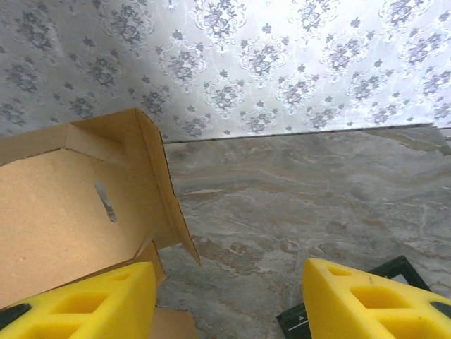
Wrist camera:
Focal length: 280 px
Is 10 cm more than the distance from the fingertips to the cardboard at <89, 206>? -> No
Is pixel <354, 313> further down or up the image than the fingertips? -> Down
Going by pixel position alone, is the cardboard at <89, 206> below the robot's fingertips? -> No
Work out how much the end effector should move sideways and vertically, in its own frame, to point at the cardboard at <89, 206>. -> Left: 10.9 cm and down: 4.7 cm
